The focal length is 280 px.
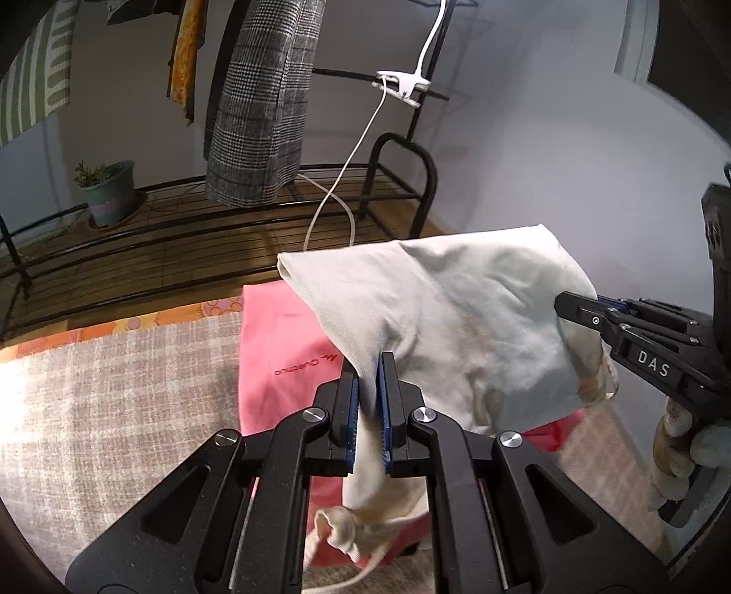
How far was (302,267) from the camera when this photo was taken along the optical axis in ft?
0.442

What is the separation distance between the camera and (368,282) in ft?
0.470

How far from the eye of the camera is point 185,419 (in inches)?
7.03

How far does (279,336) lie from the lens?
18.1 centimetres

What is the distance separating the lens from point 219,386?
210 mm

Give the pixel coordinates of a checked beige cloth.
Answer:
(114, 374)

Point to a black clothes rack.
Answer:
(402, 150)

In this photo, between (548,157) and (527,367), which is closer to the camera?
(527,367)

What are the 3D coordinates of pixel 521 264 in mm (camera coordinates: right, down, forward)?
(106, -20, 170)

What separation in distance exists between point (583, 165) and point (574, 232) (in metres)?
0.202

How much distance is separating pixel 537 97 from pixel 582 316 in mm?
872

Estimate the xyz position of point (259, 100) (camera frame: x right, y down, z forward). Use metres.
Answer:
(-0.138, -0.253, 0.283)

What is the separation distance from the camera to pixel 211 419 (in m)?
0.187

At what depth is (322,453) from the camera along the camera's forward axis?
0.066 metres

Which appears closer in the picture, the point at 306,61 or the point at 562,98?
the point at 306,61

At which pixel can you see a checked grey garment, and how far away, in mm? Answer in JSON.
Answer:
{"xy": [260, 104], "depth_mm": 288}

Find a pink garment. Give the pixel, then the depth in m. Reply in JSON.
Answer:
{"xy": [278, 347], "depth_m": 0.175}

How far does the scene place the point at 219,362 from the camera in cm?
22.7

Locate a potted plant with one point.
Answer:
(109, 191)

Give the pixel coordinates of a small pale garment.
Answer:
(457, 329)

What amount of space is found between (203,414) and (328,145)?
1136 mm

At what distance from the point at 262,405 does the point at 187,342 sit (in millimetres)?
141

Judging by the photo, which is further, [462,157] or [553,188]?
[462,157]
